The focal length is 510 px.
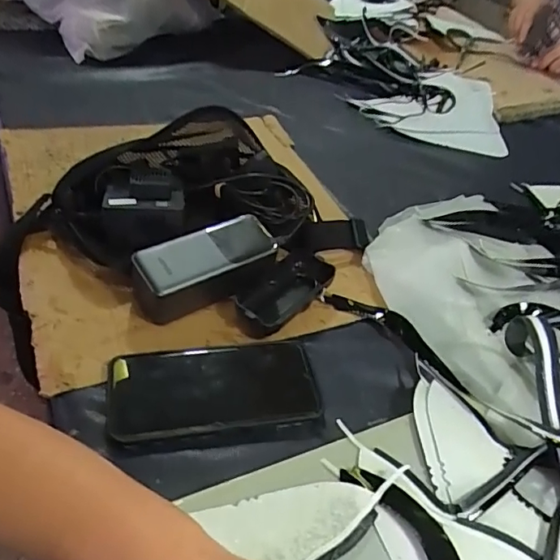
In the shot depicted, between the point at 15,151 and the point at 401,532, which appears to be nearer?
the point at 401,532

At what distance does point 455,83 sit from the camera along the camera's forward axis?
0.90 m

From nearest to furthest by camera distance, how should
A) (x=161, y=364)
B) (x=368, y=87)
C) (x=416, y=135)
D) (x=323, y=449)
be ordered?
(x=323, y=449)
(x=161, y=364)
(x=416, y=135)
(x=368, y=87)

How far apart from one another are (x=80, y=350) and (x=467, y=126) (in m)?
0.68

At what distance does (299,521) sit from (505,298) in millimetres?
339

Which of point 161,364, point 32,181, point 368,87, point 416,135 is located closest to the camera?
point 161,364

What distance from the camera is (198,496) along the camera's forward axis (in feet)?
1.10

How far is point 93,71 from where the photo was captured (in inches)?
34.47

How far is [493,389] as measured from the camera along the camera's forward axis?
442 millimetres

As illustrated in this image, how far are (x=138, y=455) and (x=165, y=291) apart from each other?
0.435 ft

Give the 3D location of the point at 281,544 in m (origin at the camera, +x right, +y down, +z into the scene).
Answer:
(0.001, 0.162, 0.313)

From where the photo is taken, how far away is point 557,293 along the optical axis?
1.784 ft

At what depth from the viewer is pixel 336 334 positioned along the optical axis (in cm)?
49.2

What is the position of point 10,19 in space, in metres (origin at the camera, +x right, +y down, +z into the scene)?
(-0.514, -0.497, 0.972)

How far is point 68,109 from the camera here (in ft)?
2.88

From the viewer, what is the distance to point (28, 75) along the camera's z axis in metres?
0.89

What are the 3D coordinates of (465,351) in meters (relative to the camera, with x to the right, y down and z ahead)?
(0.173, 0.067, 0.476)

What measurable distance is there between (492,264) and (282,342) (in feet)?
0.85

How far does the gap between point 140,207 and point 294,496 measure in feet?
1.02

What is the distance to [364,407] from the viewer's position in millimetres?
428

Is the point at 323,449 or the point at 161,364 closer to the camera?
the point at 323,449

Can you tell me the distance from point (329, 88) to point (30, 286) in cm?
71.5
